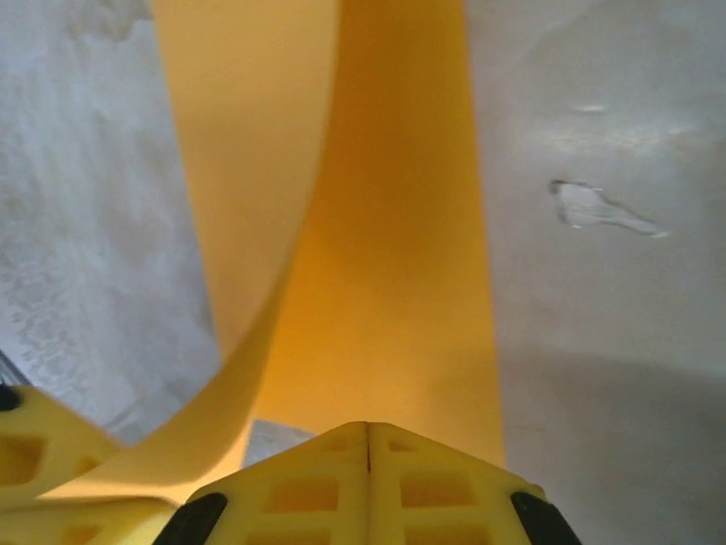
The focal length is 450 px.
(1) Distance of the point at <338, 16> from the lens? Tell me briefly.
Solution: Approximately 0.093 m.
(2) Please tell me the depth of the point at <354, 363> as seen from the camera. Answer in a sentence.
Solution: I'd say 0.118 m.
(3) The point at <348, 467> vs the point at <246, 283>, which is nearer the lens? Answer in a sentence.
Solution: The point at <348, 467> is the nearer one.
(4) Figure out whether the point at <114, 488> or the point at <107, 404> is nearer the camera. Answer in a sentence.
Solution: The point at <114, 488> is nearer the lens.
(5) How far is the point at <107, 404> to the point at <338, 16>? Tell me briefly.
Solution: Roughly 0.293 m in a straight line.
